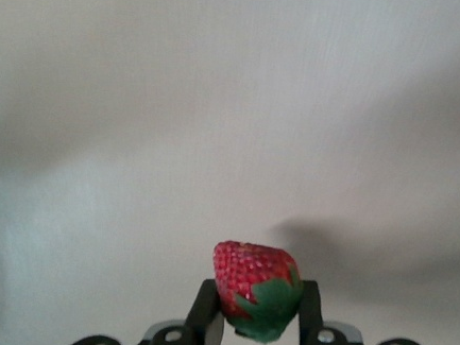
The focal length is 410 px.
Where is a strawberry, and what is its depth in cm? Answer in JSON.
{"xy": [259, 286], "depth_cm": 13.4}
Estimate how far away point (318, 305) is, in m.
0.14
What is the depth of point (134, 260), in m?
0.23
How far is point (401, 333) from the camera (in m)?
0.18
